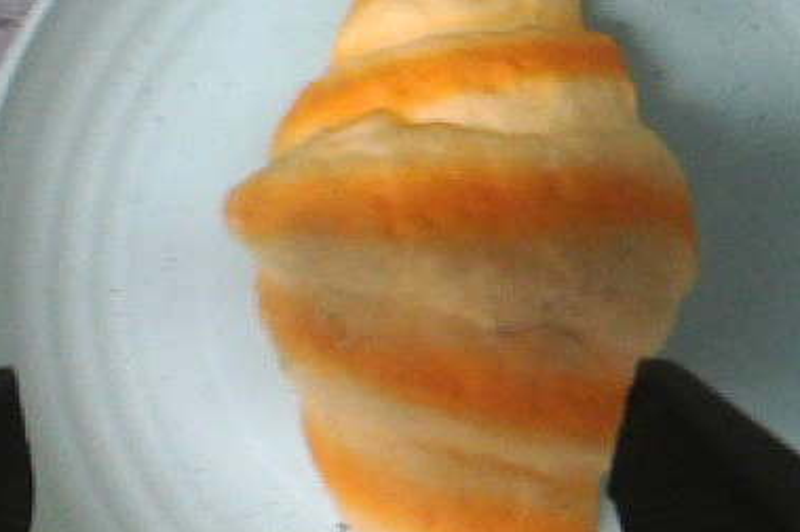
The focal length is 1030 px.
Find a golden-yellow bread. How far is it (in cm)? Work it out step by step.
Location: (467, 220)
Opposite edges: (281, 353), (690, 210)
Apparent span = √((690 − 281)² + (353 − 210)²) = 433 px
Real span ≈ 7.6 cm
Depth = focal length × real span / apparent span = 1030 × 7.6 / 433 = 18.1 cm
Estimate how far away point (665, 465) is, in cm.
10.1
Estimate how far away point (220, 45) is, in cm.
22.0
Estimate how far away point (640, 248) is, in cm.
17.5
